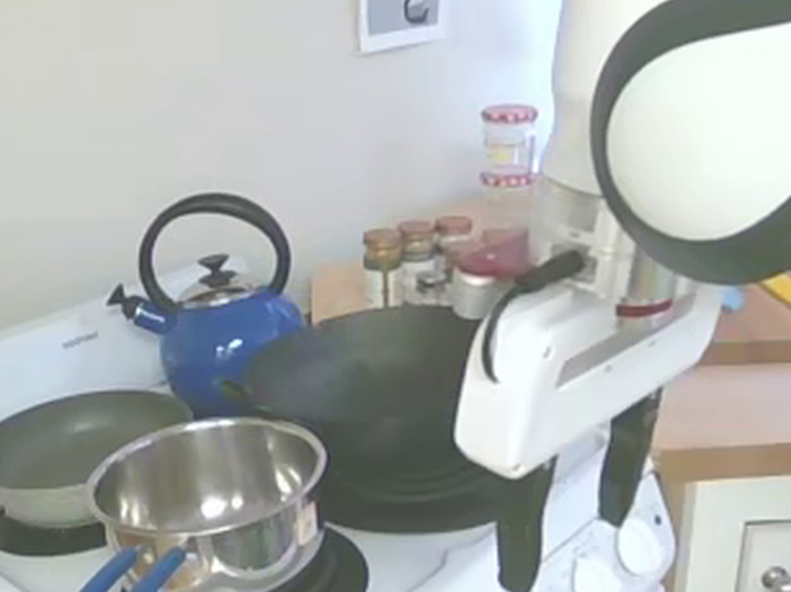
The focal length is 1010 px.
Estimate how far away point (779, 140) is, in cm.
31.6
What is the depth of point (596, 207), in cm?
46.3
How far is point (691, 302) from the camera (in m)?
0.554
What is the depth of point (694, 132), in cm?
32.9
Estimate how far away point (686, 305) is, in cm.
55.0
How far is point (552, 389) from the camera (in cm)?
47.3
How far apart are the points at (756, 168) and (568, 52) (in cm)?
15.5
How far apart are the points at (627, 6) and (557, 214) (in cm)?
9.9
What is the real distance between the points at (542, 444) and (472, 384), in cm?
4.6
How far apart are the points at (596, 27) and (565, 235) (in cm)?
9.5
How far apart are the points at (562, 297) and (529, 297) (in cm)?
2.3
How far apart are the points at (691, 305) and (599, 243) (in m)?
0.119
